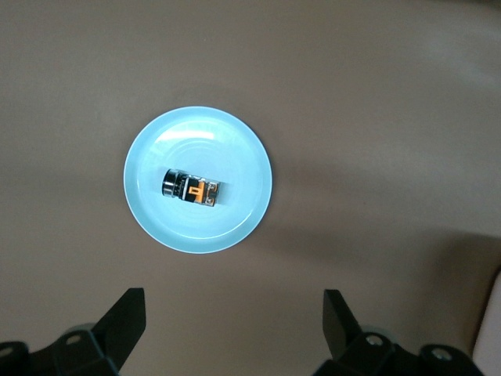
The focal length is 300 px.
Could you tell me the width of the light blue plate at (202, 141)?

18.7 cm.

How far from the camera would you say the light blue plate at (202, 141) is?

38.6 cm.

